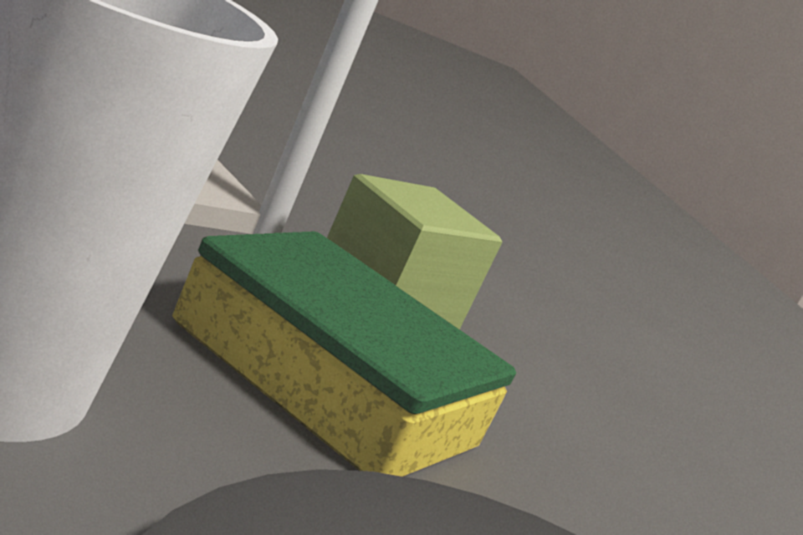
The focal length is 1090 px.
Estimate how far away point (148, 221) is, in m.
0.234
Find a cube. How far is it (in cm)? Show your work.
Position in the image: (416, 242)
Edge pixels: (347, 190), (482, 282)
Size in pixels = sqrt((482 - 347)^2 + (282 - 190)^2) = 163 px
Actual size: about 6.3 cm
Distance = focal length * actual size / size in pixels = 1090 * 6.3 / 163 = 42.1 cm
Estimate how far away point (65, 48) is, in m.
0.206
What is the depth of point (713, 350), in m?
0.561
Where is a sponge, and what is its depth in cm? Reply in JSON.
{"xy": [342, 349], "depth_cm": 30.2}
